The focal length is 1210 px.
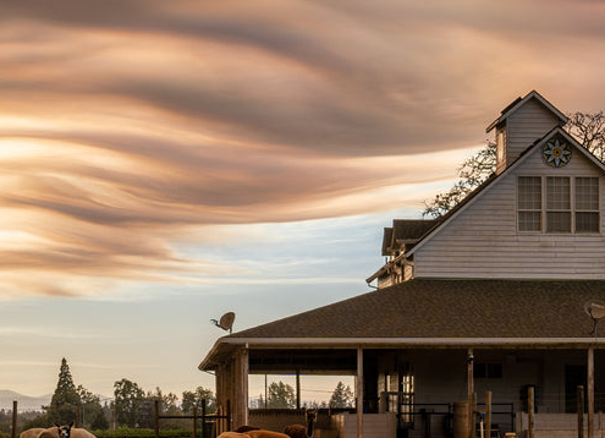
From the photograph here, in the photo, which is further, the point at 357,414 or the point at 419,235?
the point at 419,235

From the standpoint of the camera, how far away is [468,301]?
131 ft

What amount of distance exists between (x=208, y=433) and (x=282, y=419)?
4.18 m

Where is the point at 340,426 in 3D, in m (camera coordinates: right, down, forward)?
(1.22, 6.66, 38.83)

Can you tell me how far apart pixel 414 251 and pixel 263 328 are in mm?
7851

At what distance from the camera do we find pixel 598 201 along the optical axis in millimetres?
42773

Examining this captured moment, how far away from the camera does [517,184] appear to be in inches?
1676

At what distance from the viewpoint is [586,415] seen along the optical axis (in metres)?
39.5

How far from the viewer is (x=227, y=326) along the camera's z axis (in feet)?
129

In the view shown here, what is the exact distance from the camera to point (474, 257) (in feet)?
140

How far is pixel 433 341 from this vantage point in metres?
36.5

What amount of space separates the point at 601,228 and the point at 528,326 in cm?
688

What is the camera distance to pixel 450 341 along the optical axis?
36491 mm

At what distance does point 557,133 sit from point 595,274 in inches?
202

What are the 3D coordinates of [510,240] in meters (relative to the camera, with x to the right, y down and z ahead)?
(7.31, 0.76, 42.56)

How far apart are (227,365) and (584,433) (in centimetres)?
1526

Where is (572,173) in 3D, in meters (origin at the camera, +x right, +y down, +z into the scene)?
(9.53, -1.61, 42.75)

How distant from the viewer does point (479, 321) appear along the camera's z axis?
3797cm

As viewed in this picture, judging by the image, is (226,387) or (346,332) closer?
(346,332)

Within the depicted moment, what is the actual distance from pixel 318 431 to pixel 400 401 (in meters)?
3.01
